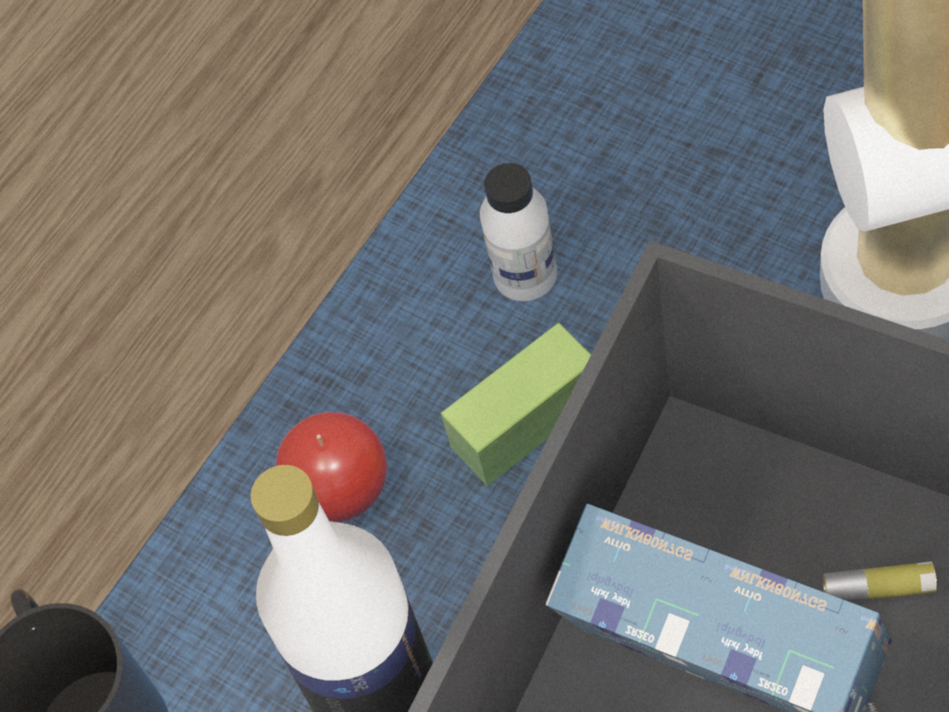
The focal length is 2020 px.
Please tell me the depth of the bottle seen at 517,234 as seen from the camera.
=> 130 cm.
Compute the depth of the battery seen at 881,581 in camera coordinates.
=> 121 cm.
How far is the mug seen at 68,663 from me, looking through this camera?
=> 124 cm.
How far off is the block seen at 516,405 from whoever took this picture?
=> 127 cm.
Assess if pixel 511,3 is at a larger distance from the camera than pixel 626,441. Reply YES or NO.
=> YES.
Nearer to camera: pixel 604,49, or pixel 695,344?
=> Pixel 695,344.
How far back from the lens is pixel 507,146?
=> 143 cm.
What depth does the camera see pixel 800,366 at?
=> 120 cm.
